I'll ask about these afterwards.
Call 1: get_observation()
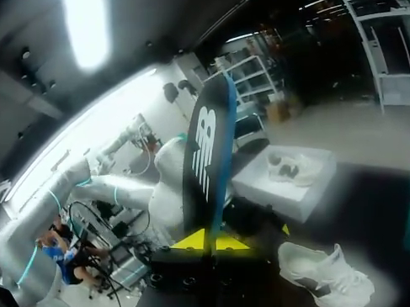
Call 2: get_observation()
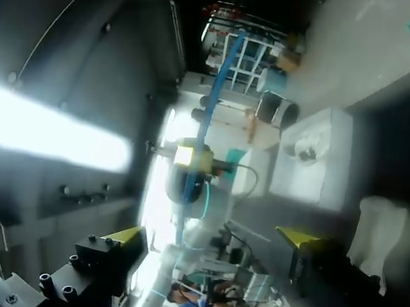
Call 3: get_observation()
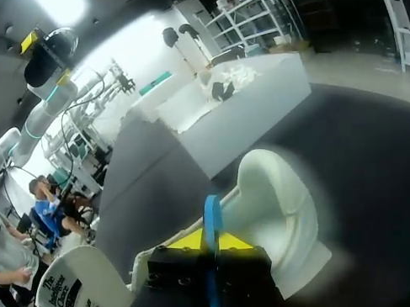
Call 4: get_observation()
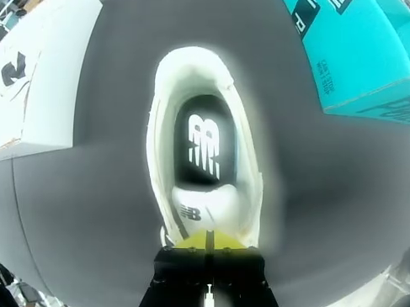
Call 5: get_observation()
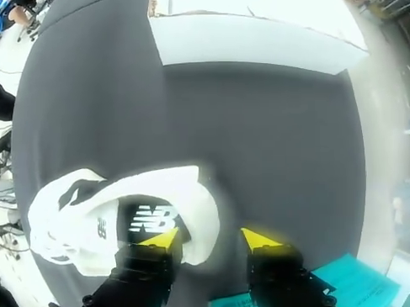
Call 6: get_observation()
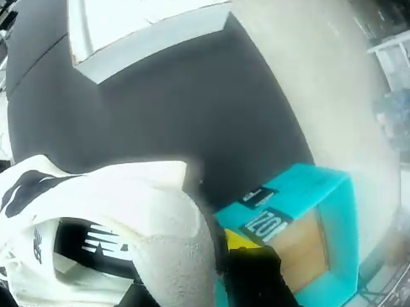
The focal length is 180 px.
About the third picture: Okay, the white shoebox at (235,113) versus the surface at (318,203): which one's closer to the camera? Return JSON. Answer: {"result": "surface at (318,203)"}
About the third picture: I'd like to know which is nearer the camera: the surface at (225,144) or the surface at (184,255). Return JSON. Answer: {"result": "surface at (184,255)"}
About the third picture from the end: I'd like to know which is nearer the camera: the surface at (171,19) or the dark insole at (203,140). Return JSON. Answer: {"result": "dark insole at (203,140)"}
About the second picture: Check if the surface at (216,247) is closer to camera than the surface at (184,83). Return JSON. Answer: {"result": true}
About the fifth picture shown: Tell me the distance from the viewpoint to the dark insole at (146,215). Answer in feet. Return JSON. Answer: {"result_ft": 0.6}
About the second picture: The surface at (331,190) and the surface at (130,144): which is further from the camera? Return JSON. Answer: {"result": "surface at (130,144)"}
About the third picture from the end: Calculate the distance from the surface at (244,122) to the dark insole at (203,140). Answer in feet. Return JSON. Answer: {"result_ft": 0.2}
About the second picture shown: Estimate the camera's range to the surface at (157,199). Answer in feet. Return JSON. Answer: {"result_ft": 15.1}
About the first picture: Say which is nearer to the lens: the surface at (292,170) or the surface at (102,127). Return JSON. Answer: {"result": "surface at (292,170)"}
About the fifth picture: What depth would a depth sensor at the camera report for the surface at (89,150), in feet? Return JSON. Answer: {"result_ft": 0.7}
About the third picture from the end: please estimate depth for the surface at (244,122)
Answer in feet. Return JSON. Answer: {"result_ft": 0.4}
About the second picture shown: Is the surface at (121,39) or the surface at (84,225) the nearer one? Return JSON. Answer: {"result": "surface at (121,39)"}
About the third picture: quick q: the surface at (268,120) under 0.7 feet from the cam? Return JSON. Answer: {"result": false}
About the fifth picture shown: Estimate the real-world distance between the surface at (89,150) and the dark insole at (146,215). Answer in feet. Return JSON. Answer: {"result_ft": 0.4}
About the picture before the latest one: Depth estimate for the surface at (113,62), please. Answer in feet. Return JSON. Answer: {"result_ft": 0.7}
